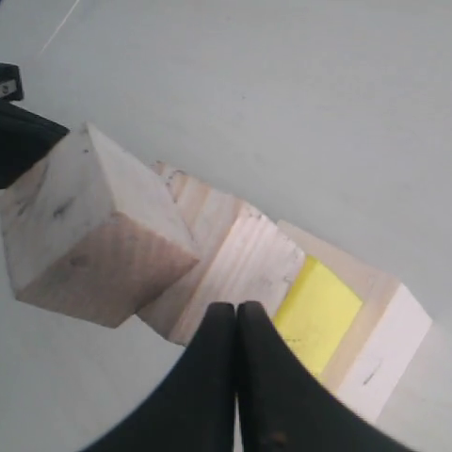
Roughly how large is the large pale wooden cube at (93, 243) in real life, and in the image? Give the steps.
Actual span ≈ 5.6 cm
Edge pixels: (31, 169), (145, 305)
Apparent span = √((145 - 31)² + (305 - 169)²) = 177 px
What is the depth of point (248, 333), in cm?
9.7
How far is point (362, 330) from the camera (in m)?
0.223
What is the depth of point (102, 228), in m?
0.121
